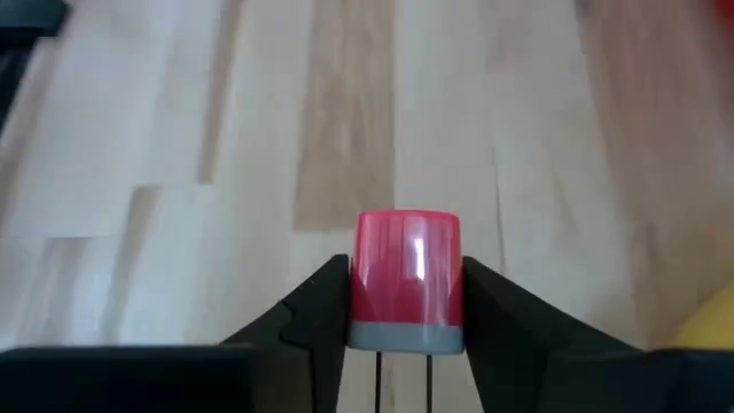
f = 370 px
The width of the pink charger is three centimetres.
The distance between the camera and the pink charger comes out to nine centimetres.
